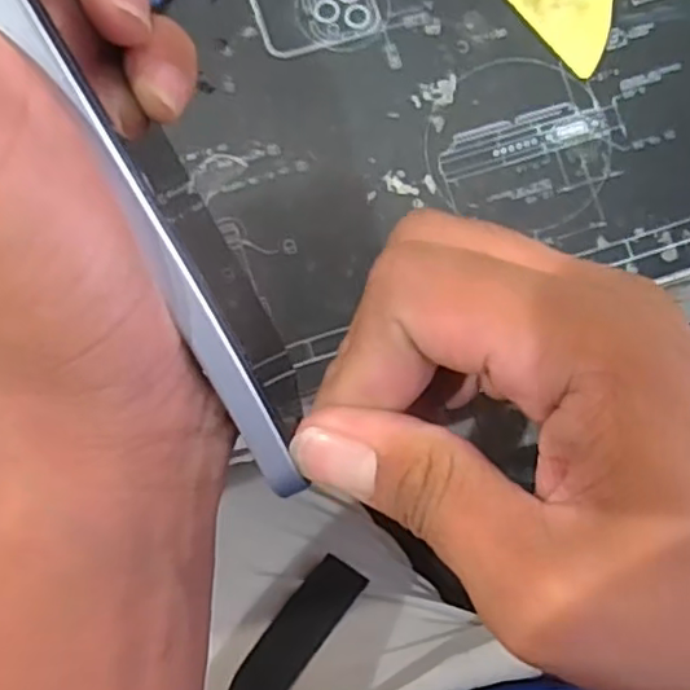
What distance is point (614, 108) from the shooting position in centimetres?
30.5

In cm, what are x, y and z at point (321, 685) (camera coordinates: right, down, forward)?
(-1.3, 20.0, 42.1)

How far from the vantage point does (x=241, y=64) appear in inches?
12.78

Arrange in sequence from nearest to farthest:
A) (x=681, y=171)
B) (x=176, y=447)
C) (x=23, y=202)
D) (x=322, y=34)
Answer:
(x=23, y=202), (x=176, y=447), (x=681, y=171), (x=322, y=34)

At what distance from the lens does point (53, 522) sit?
0.479ft

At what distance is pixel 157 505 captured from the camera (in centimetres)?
15.6

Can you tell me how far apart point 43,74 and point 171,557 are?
9.2 centimetres

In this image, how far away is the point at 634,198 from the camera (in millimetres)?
294

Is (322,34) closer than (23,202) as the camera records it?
No

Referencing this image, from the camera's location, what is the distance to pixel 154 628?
0.170 metres

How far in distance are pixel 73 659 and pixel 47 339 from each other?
0.073 meters

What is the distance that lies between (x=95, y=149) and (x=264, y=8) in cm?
21.8

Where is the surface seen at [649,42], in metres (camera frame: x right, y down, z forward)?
(0.124, -0.119, 0.309)

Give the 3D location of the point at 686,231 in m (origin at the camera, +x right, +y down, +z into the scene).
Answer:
(0.136, -0.044, 0.289)

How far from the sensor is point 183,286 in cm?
14.8

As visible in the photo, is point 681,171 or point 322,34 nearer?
point 681,171

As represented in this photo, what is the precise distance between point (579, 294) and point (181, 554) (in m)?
0.101

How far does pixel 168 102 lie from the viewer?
18.9cm

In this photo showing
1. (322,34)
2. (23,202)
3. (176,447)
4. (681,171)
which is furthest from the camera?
(322,34)

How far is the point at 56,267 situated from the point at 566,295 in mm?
85

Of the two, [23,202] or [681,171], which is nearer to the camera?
[23,202]

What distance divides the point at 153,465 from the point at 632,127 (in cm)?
24.0

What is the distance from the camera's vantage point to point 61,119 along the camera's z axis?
0.425 ft
